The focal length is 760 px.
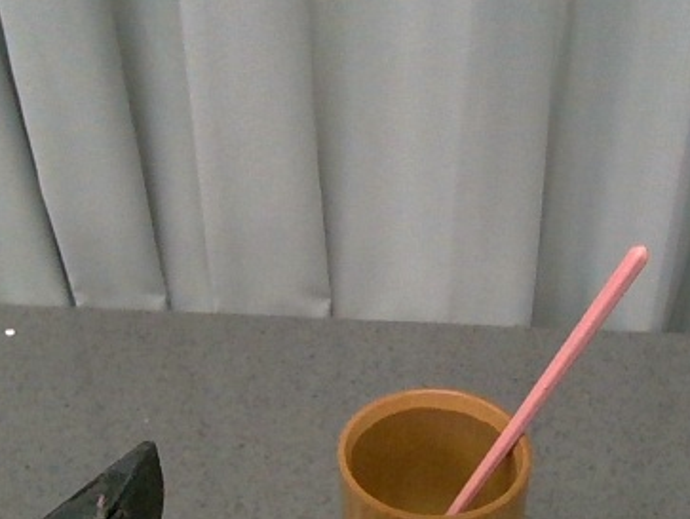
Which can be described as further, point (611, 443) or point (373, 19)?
point (373, 19)

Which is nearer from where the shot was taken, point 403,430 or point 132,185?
point 403,430

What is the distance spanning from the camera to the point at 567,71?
561 mm

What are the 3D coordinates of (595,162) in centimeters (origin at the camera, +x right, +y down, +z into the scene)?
(19.7, -7.6, 58.4)

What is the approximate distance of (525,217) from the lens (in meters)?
0.589

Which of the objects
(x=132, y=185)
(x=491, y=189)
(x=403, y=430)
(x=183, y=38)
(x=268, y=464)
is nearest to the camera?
(x=403, y=430)

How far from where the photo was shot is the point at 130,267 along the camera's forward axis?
0.643m

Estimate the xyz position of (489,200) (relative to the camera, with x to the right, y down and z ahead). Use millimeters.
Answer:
(111, -45, 575)

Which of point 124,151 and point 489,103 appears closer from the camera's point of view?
point 489,103

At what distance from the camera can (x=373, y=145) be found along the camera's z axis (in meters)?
0.585

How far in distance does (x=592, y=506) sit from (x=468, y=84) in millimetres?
293

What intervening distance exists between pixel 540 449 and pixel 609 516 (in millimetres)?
67

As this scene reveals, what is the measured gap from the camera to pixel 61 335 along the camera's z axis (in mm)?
629

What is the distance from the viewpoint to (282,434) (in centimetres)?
51.7

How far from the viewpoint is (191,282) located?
65.6 cm

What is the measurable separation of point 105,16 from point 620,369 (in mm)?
457

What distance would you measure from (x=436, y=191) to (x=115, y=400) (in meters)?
0.283

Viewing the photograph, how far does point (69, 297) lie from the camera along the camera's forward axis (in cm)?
67.1

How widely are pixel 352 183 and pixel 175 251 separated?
163 millimetres

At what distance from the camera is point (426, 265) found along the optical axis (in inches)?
24.16

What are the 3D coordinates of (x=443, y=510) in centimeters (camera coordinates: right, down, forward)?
(5.0, 12.7, 37.4)

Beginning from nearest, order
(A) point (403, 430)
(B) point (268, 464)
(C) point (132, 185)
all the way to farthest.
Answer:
(A) point (403, 430), (B) point (268, 464), (C) point (132, 185)

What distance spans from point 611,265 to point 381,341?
0.200m
